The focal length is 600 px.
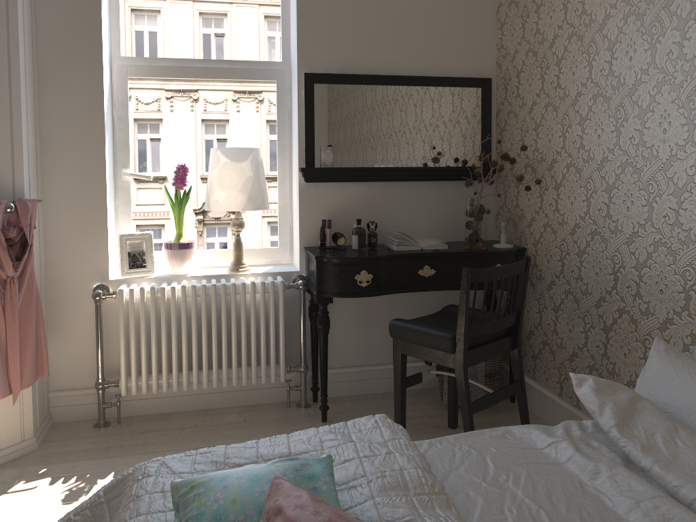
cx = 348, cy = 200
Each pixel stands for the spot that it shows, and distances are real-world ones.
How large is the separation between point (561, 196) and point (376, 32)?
4.24 feet

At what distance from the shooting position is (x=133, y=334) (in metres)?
2.85

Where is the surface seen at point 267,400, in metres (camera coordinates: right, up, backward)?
(-0.42, -1.06, -3.16)

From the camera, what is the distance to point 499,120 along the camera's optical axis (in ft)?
11.0

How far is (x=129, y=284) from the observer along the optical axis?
9.82ft

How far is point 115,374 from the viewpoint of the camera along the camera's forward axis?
9.84ft

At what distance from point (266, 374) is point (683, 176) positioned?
6.84 ft

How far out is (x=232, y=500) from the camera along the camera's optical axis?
110cm

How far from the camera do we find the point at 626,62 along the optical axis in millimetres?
2320

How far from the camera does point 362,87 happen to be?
3202 mm

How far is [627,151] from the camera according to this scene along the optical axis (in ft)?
7.63

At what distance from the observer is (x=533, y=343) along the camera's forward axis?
3.04 metres

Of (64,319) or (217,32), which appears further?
(217,32)

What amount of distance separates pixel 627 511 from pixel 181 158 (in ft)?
8.66

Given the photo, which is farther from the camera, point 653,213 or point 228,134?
point 228,134

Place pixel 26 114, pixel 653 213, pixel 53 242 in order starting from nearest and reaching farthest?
pixel 653 213 < pixel 26 114 < pixel 53 242

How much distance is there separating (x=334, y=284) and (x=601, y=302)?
1.17 meters

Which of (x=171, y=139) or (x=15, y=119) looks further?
(x=171, y=139)

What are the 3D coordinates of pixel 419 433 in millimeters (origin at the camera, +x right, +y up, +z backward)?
(335, -1086, -2798)

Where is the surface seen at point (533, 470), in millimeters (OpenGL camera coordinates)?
(461, -673, -1494)

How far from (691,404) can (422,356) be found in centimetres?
106

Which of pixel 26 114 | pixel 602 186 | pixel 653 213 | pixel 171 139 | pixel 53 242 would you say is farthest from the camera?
pixel 171 139

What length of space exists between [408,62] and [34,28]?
1852 mm
